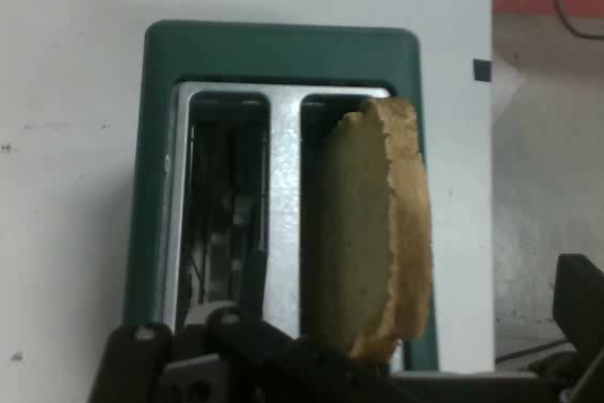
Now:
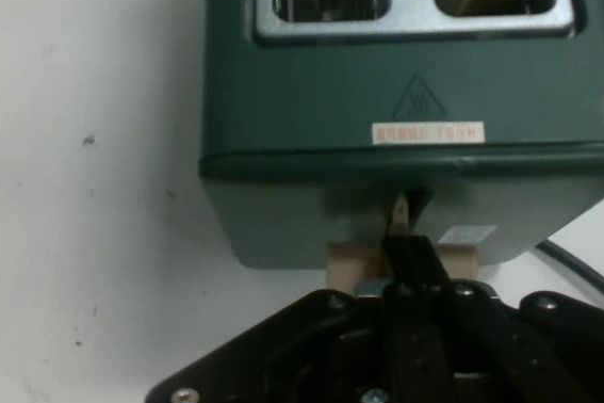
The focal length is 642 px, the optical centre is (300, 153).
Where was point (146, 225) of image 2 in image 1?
out of view
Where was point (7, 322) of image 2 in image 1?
out of view
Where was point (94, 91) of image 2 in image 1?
[23, 306]
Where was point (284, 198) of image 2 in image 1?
out of view
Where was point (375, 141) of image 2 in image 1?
out of view
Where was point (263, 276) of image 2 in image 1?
out of view
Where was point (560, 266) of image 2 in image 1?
out of view
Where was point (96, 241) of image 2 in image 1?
out of view
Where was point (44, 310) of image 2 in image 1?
out of view
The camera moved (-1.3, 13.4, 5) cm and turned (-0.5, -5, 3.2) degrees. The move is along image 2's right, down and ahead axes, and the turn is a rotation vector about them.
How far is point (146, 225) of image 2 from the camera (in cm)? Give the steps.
Match in image 1: out of view, so can't triangulate
Depth ≈ 33.8 cm
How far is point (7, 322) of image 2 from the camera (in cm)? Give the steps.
Match in image 1: out of view, so can't triangulate
Depth ≈ 32.2 cm
